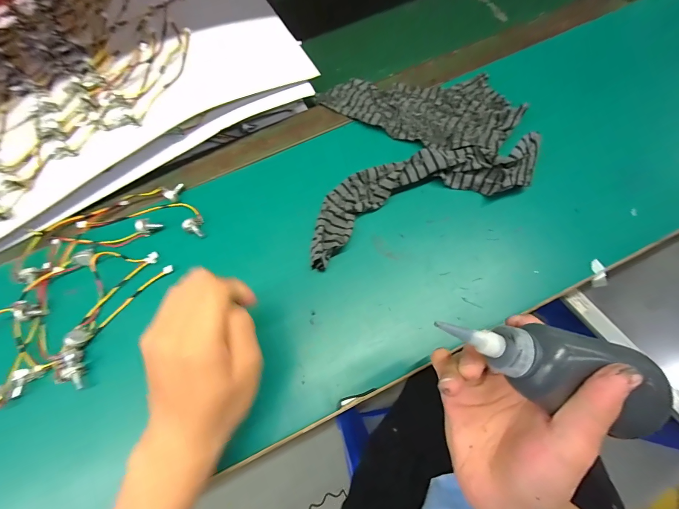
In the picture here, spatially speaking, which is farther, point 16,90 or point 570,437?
point 16,90

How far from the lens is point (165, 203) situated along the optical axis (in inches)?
14.07

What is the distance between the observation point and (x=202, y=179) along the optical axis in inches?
14.50

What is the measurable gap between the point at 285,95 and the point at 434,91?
19.4cm

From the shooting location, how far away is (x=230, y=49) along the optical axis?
384 mm

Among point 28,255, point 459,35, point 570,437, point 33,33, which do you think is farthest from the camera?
point 459,35

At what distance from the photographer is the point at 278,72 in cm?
38.8

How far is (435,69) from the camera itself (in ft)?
1.384

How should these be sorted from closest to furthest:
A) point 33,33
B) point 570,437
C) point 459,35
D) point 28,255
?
point 570,437 → point 28,255 → point 33,33 → point 459,35

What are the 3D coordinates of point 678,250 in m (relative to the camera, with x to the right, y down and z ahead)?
(0.785, -0.008, 0.687)

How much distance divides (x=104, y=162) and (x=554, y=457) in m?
0.490

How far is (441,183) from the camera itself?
34.8 centimetres

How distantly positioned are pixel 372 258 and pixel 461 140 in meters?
0.177

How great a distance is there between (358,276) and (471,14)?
513mm

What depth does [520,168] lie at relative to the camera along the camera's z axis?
318 mm

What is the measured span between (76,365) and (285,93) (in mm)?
380

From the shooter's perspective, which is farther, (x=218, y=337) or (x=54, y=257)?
(x=54, y=257)

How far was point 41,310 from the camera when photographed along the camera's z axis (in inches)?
12.52

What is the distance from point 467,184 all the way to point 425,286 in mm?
134

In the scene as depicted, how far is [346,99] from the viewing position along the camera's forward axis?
0.406m

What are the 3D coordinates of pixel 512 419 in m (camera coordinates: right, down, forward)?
(0.127, 0.121, 0.218)

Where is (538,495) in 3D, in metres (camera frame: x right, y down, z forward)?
(0.120, 0.145, 0.178)

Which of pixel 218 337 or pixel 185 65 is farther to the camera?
pixel 185 65
